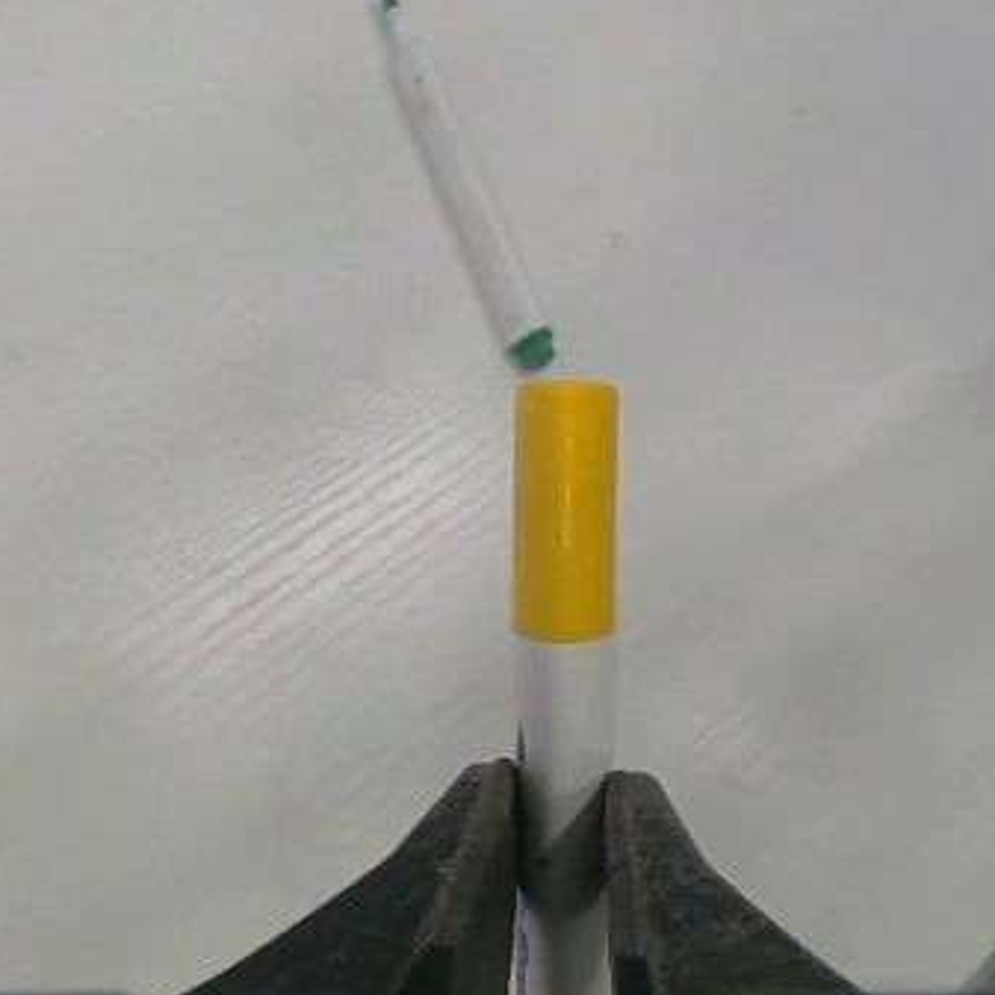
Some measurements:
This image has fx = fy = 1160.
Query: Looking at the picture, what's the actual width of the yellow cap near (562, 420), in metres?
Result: Maybe 0.012 m.
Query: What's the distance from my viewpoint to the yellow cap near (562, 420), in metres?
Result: Depth: 0.132 m.
